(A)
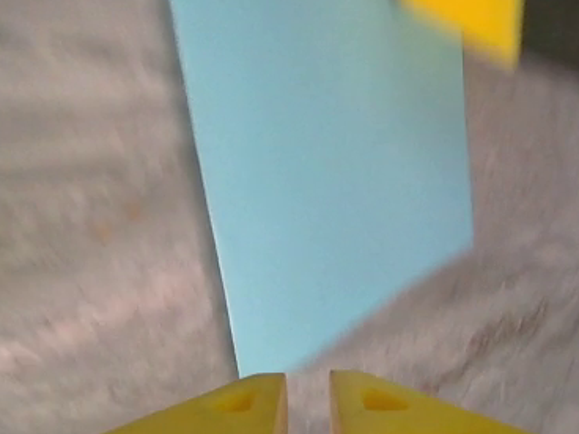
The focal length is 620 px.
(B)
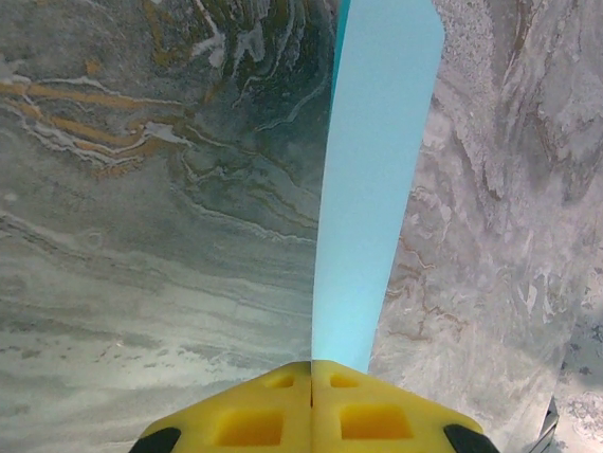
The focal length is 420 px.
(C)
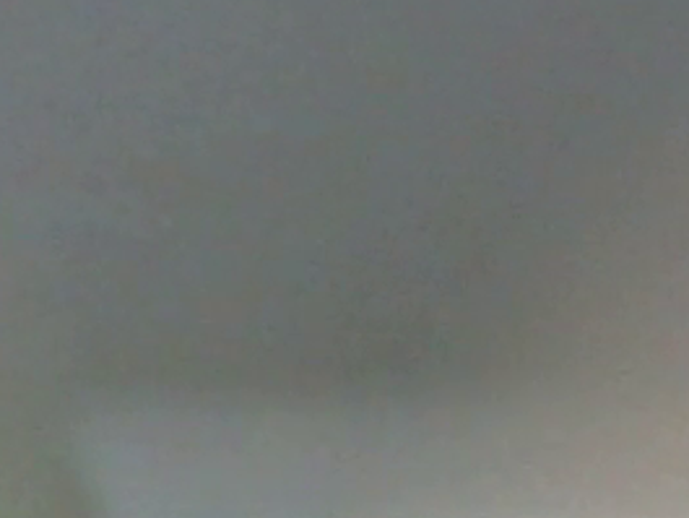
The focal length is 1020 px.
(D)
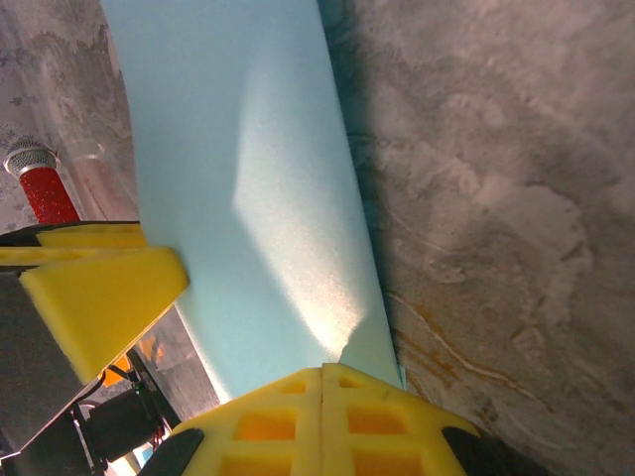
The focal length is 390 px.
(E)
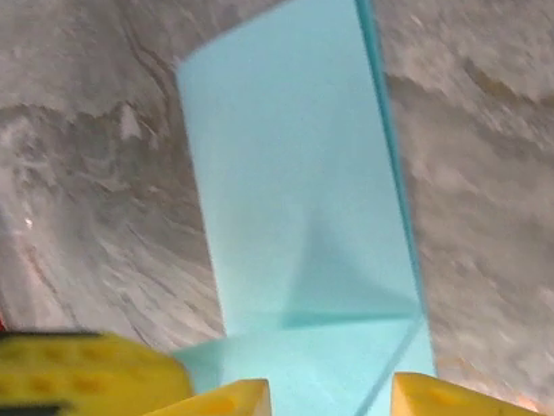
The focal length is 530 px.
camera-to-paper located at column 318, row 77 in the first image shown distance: 0.151 metres
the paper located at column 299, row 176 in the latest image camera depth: 0.177 metres
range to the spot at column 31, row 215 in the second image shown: 0.078 metres
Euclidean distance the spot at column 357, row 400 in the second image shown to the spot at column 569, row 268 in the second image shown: 0.430 metres
